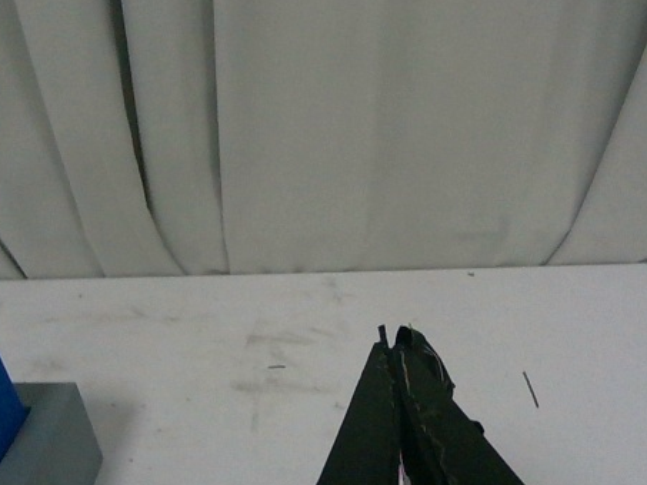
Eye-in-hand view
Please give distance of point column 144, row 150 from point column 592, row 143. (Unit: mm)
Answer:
Roughly 388 millimeters
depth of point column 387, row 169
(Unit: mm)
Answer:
Roughly 505 millimeters
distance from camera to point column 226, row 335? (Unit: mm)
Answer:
Roughly 522 millimeters
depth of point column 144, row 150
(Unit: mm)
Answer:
Roughly 479 millimeters
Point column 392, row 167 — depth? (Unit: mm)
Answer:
Roughly 504 millimeters
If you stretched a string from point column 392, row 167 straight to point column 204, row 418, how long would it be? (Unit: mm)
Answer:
Roughly 261 millimeters
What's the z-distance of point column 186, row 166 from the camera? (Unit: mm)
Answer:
Roughly 491 millimeters
